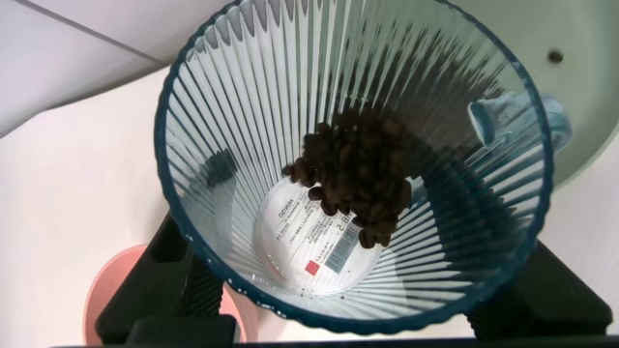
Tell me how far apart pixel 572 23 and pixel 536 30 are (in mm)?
24

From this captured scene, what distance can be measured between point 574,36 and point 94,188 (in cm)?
45.9

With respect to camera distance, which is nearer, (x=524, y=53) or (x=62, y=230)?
(x=524, y=53)

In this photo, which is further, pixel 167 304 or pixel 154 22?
pixel 154 22

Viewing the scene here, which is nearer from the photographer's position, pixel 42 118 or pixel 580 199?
pixel 580 199

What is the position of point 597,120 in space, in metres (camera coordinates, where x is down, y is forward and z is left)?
(-0.035, 0.204, -0.194)

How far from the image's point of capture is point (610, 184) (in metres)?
0.224

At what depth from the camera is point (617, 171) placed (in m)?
0.223

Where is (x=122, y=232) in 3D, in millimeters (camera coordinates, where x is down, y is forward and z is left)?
(65, 337, 197)

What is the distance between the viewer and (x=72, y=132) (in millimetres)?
355

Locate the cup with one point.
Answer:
(289, 115)

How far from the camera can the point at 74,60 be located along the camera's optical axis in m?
0.302

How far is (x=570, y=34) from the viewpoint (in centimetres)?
22.0

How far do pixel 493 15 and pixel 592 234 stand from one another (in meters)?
0.177

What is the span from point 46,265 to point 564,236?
20.57 inches

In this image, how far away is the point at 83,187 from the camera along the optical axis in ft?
1.153

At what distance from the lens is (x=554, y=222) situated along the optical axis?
0.233 metres

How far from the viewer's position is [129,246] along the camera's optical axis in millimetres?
335
